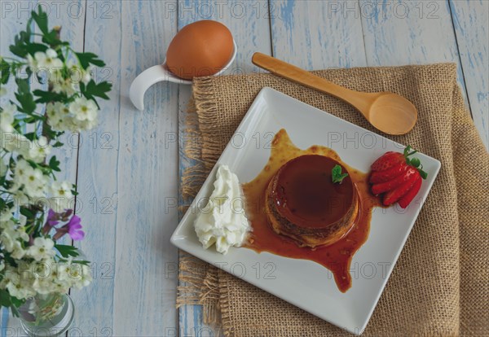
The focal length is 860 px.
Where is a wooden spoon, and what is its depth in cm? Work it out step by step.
Pixel: (367, 103)
Opposite edges: (253, 56), (415, 123)
Apparent span = √((415 − 253)² + (123 − 56)²) = 175 px
Real span ≈ 14.4 cm
Distance = focal length × real span ÷ apparent span = 860 × 14.4 ÷ 175 = 70.8 cm
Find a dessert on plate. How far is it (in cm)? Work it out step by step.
Pixel: (311, 201)
Opposite edges: (272, 177), (352, 225)
Apparent span = √((352 − 272)² + (225 − 177)²) = 93 px
Real span ≈ 7.1 cm
Distance = focal length × real span ÷ apparent span = 860 × 7.1 ÷ 93 = 65.7 cm
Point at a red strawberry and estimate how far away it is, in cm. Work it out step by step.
Pixel: (397, 177)
Opposite edges: (384, 203), (410, 146)
Apparent span = √((410 − 384)² + (203 − 146)²) = 63 px
Real span ≈ 4.9 cm
Distance = focal length × real span ÷ apparent span = 860 × 4.9 ÷ 63 = 66.9 cm
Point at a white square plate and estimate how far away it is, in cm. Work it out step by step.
Pixel: (310, 273)
Opposite edges: (257, 98), (364, 327)
Apparent span = √((364 − 257)² + (327 − 98)²) = 253 px
Real span ≈ 19.6 cm
Distance = focal length × real span ÷ apparent span = 860 × 19.6 ÷ 253 = 66.6 cm
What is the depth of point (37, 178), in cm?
49.3
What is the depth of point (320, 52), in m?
0.754
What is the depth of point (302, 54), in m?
0.752
